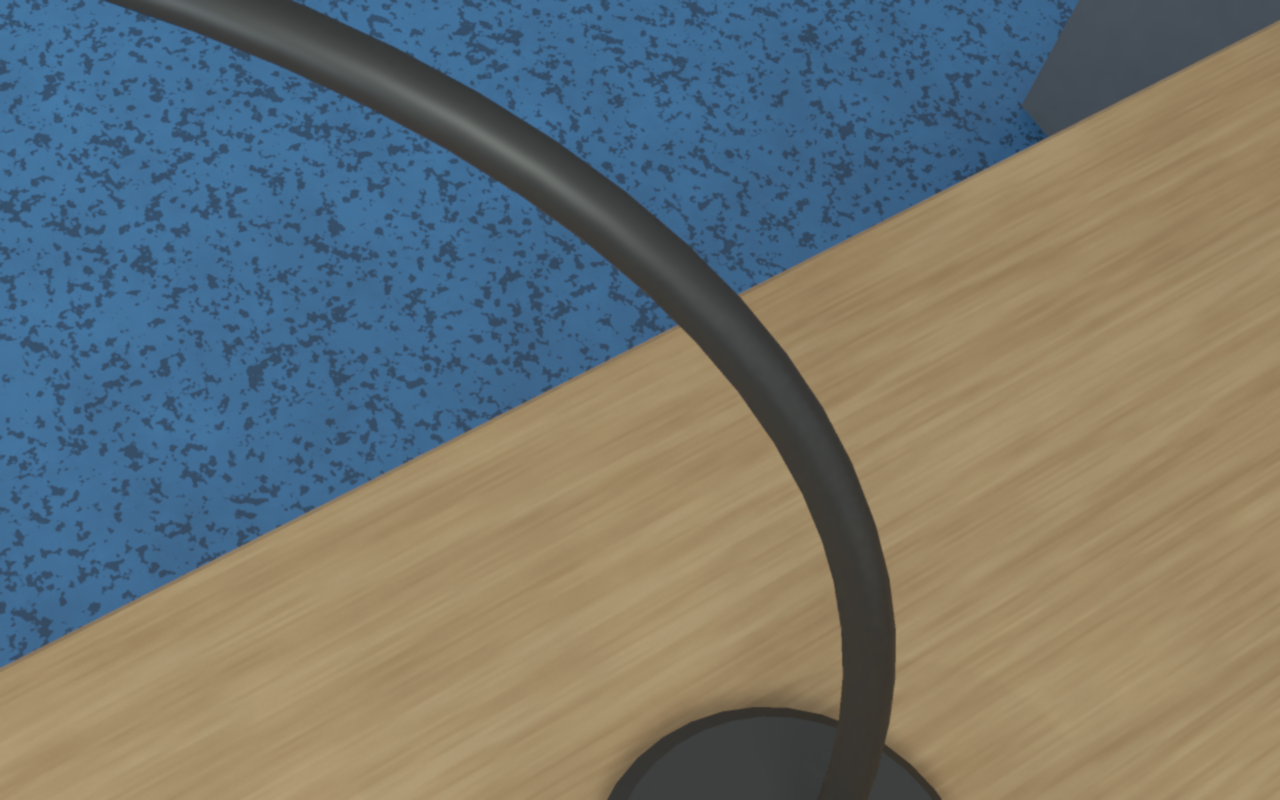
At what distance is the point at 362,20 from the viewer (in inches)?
62.15

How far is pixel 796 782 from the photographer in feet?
2.036

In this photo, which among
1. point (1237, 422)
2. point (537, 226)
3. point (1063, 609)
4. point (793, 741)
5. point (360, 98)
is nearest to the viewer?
point (360, 98)

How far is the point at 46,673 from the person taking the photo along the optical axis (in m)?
0.614

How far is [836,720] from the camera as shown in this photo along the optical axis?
638 mm

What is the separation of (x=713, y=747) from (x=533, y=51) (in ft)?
3.398

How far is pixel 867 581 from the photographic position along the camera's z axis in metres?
0.456

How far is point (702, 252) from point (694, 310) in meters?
1.133

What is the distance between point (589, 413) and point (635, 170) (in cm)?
88.5

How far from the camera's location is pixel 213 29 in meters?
0.392

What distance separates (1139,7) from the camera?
4.932 ft

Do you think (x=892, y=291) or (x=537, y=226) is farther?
(x=537, y=226)

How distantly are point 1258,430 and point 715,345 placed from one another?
375mm

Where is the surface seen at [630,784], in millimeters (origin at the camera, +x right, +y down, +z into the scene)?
(-3, 105, 613)

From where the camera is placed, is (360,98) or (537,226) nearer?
(360,98)

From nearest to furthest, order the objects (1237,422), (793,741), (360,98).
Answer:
(360,98), (793,741), (1237,422)

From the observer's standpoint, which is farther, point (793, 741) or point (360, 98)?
point (793, 741)

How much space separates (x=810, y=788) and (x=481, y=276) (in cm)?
90.3

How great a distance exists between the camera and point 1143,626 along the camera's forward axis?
2.257ft

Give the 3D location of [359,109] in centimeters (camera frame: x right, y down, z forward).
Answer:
(-19.2, -19.9, 154.0)

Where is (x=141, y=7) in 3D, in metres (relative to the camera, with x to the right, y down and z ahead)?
(-0.087, -0.069, 0.395)

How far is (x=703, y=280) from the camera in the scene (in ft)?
1.324

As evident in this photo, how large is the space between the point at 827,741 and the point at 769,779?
0.069 feet
